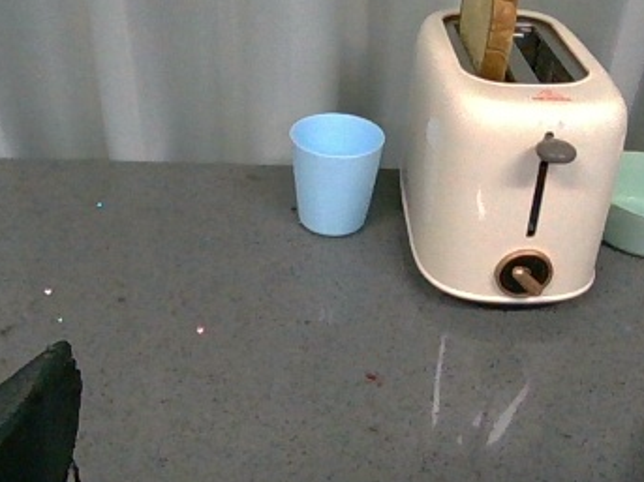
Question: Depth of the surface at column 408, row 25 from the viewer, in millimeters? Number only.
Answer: 679

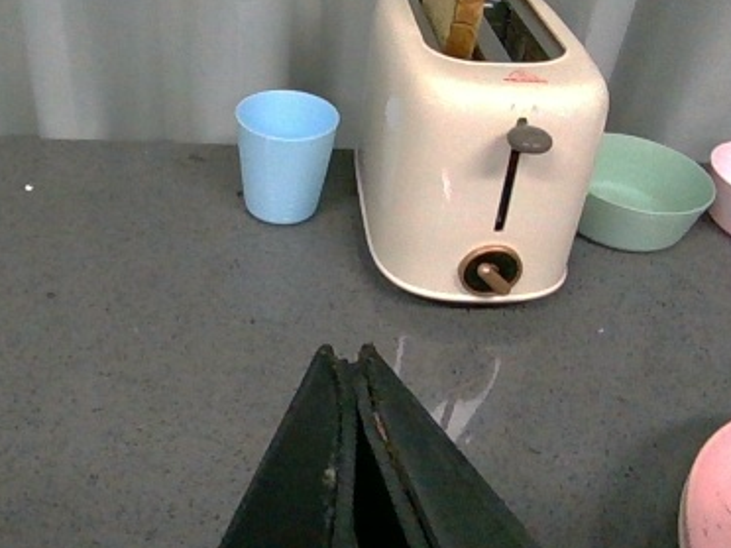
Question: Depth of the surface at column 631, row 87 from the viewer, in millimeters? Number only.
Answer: 735

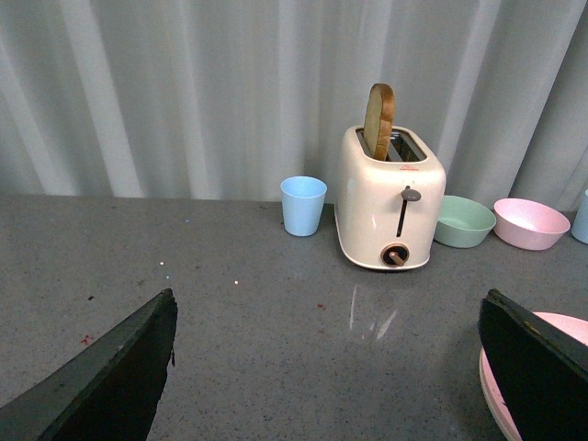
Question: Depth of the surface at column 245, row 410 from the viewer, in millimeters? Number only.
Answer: 363

